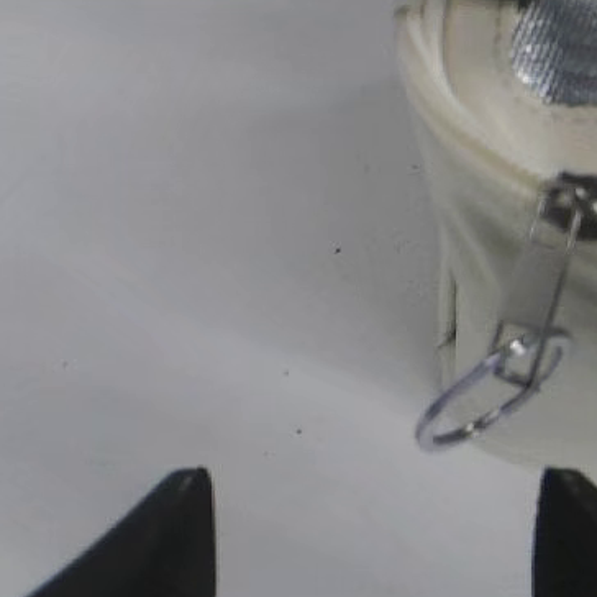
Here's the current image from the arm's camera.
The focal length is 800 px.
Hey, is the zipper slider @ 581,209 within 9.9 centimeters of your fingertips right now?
yes

